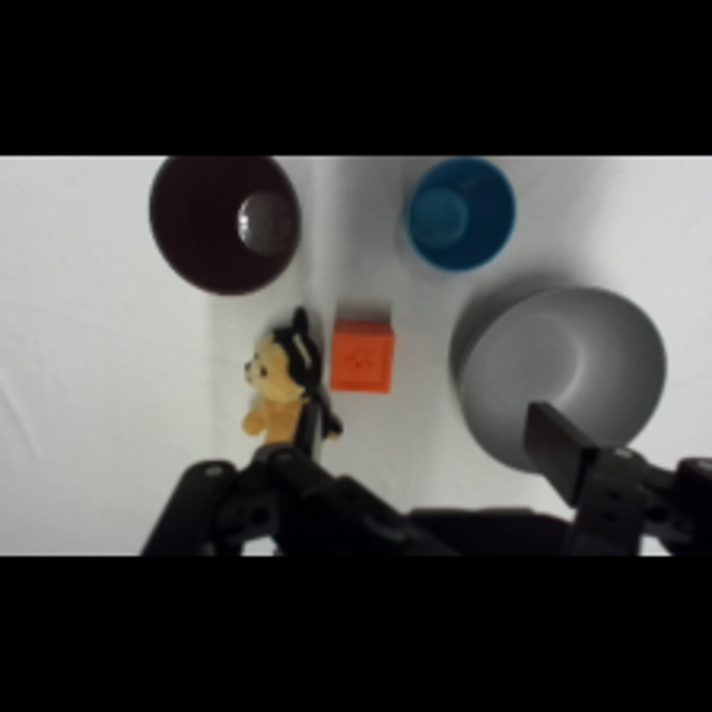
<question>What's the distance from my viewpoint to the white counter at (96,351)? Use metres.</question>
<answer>I'd estimate 0.388 metres.</answer>
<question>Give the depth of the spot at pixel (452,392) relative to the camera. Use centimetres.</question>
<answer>About 39.7 centimetres from the camera.</answer>
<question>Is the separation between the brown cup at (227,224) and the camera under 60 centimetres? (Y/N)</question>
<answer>Y</answer>
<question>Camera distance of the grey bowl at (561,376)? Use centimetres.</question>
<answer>That's 38.5 centimetres.</answer>
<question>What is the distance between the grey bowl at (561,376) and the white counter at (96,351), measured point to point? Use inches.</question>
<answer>I get 18.4 inches.</answer>
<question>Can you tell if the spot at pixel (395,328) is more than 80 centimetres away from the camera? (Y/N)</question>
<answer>N</answer>
